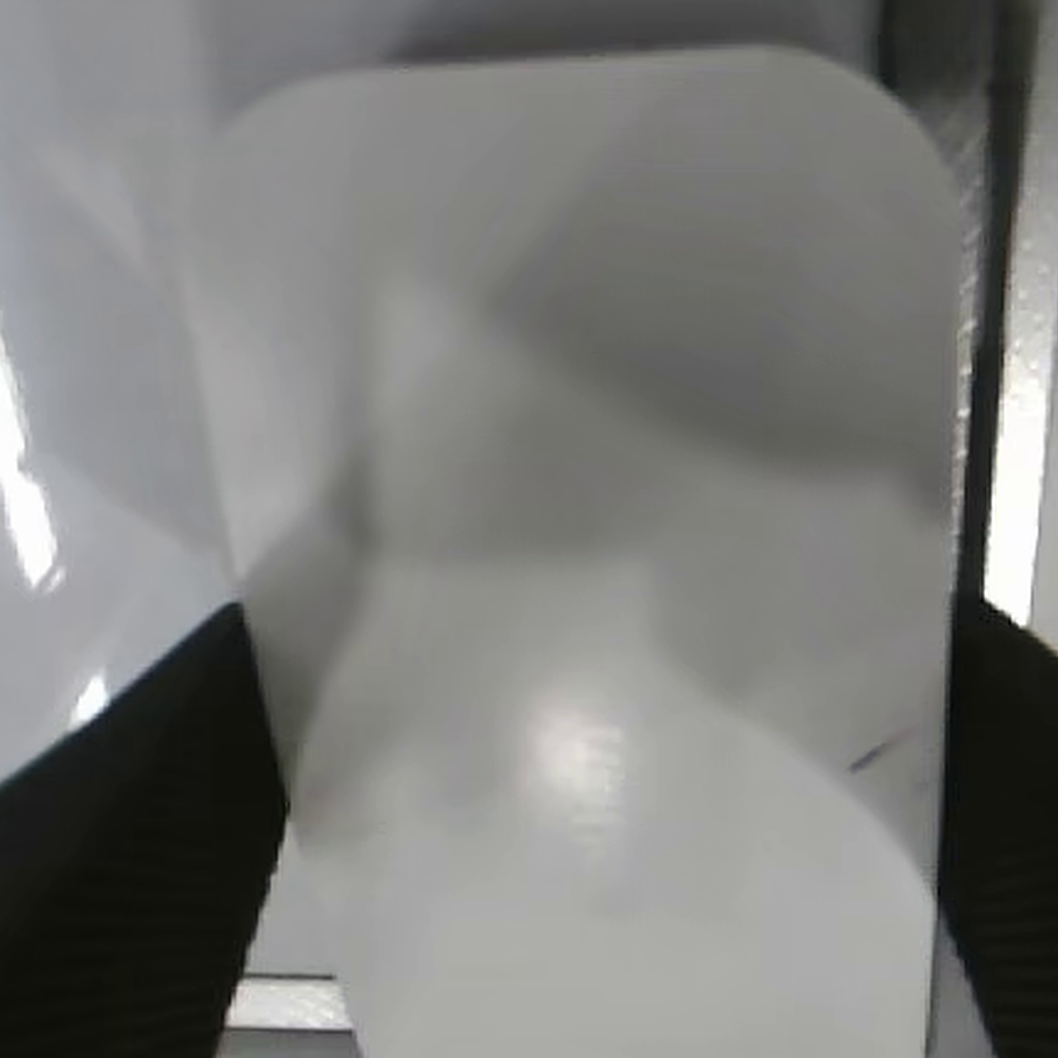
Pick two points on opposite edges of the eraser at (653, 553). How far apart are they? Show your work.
True size: about 5.8 cm
Edges: (249, 553), (953, 553)
Size in the image = 953 - 249 = 704 px
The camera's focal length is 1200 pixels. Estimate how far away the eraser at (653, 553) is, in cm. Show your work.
Distance = focal length * true size / size in the image = 1200 * 5.8 / 704 = 9.9 cm
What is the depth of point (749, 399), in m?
0.094
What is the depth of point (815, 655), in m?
0.101
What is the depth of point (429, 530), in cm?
9.9
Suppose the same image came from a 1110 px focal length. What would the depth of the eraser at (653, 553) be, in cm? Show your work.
Distance = focal length * true size / size in the image = 1110 * 5.8 / 704 = 9.1 cm
